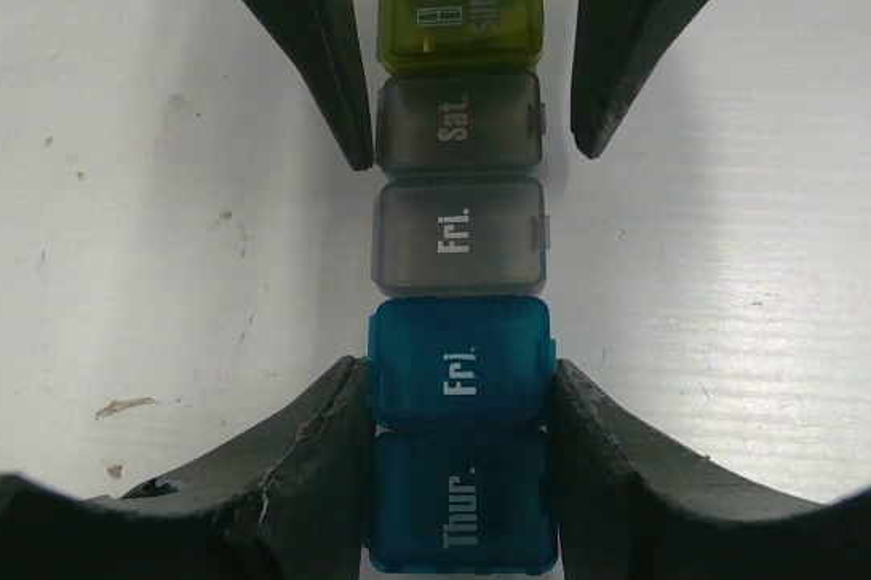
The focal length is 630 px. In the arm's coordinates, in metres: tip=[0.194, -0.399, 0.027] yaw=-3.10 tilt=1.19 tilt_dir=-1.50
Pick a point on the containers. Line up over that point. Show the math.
Containers: pixel (459, 237)
Spot straight below the gripper: (462, 374)
Gap right in the picture ≈ 0.000 m
Gap up in the picture ≈ 0.028 m
Picture right, in the arm's axes = (cos(yaw), sin(yaw)) = (cos(-3.10), sin(-3.10)) = (-0.999, -0.042)
Picture up, in the arm's axes = (-sin(yaw), cos(yaw)) = (0.042, -0.999)
Move = gap right × picture right + gap up × picture up = 0.000 × (-0.999, -0.042) + 0.028 × (0.042, -0.999) = (0.001, -0.028) m
Target = tip + move = (0.194, -0.399) + (0.001, -0.028) = (0.195, -0.427) m
Distance to move = √(0.001² + (-0.028)²) = 0.028 m
Already lined up (within 0.02 m)? 0.028 ≥ 0.02, so no
